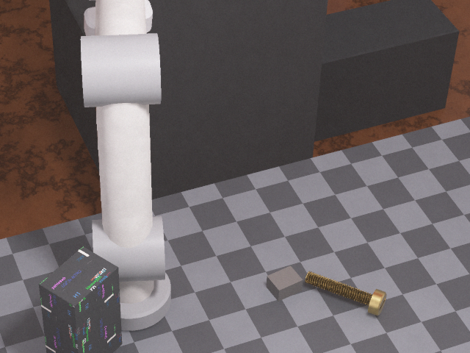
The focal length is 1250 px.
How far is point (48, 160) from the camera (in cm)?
327.3
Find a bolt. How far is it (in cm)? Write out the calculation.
Position in the image: (349, 292)
Edge pixels: (306, 278), (384, 304)
Size in pixels = √((384 - 306)² + (304 - 278)²) = 82 px
Physical size ≈ 12.5 cm
Depth = focal length · physical size / size in pixels = 1250 · 12.5 / 82 = 190.5 cm
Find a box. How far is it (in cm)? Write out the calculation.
Position in the image: (81, 306)
Edge pixels: (41, 302), (119, 298)
Size in pixels = √((119 - 41)² + (302 - 298)²) = 78 px
Physical size ≈ 11.1 cm
Depth = focal length · physical size / size in pixels = 1250 · 11.1 / 78 = 177.9 cm
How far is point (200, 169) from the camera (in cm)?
286.4
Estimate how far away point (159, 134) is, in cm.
274.3
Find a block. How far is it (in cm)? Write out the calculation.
Position in the image: (284, 283)
Edge pixels: (268, 290), (299, 276)
Size in pixels = √((299 - 268)² + (290 - 276)²) = 34 px
Physical size ≈ 5.1 cm
Depth = focal length · physical size / size in pixels = 1250 · 5.1 / 34 = 187.5 cm
